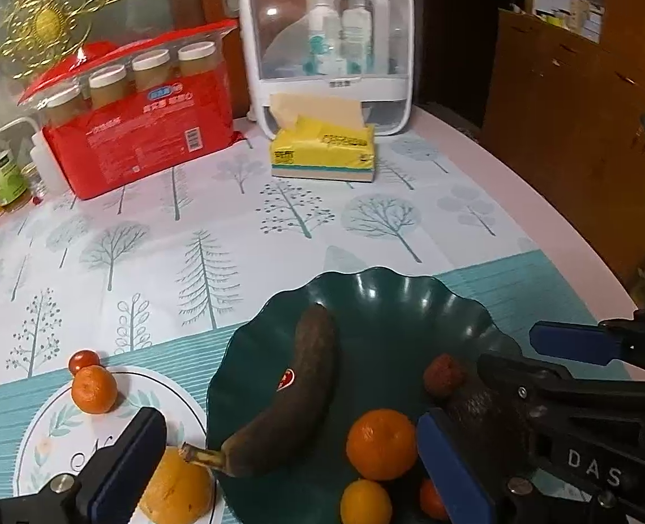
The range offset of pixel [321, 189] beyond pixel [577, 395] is 13.9 inches.
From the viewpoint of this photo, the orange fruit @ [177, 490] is 5.9 inches away.
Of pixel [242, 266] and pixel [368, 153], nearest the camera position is pixel [242, 266].
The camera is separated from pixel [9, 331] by 11.0 inches.
